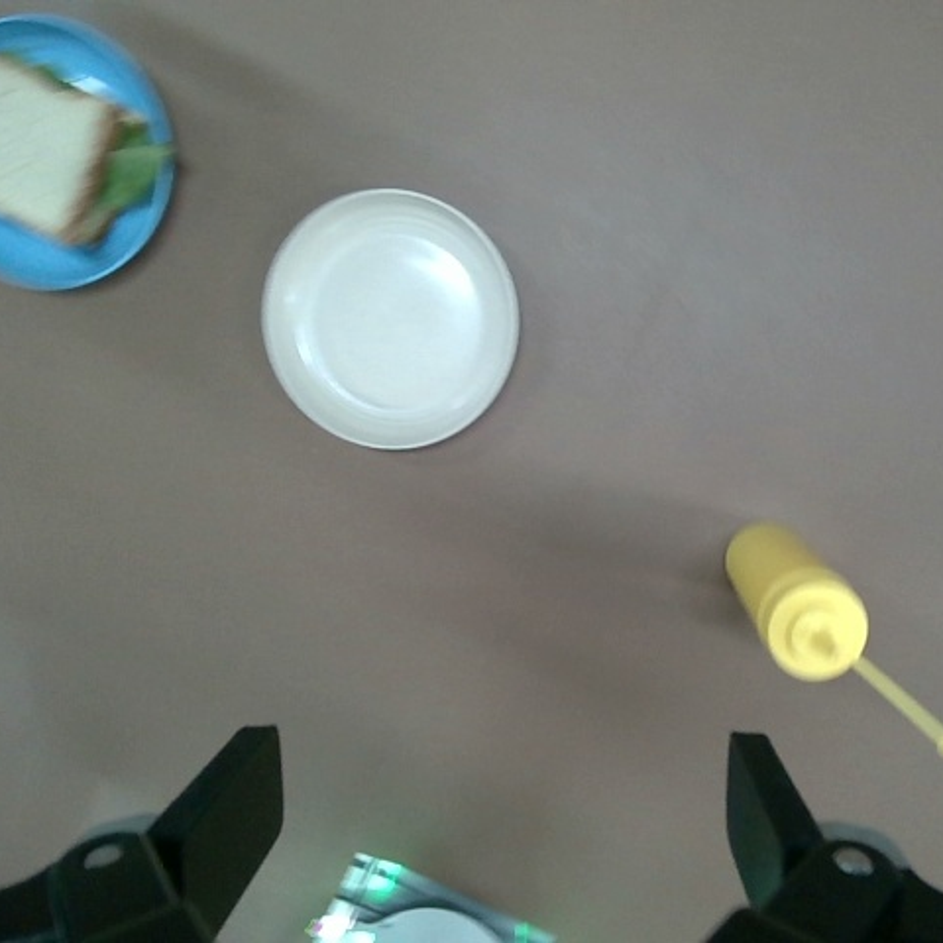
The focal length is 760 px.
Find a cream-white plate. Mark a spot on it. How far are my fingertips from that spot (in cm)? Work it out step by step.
Where the fingertips would meet: at (510, 751), depth: about 16.4 cm
Cream-white plate: at (391, 323), depth: about 61.1 cm
Forward = object depth - fingertip depth = 61.1 - 16.4 = 44.7 cm
Right of the fingertips: about -12.5 cm
Down from the fingertips: about -18.2 cm
Straight-line distance = sqrt(forward^2 + right^2 + down^2) = sqrt(44.7^2 + (-12.5)^2 + (-18.2)^2) = 49.9 cm
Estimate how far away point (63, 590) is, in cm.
67.0
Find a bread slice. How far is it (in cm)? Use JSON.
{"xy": [20, 142], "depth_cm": 55.6}
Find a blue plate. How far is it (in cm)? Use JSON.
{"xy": [8, 250], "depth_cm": 61.0}
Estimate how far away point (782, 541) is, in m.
0.579
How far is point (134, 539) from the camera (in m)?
0.658
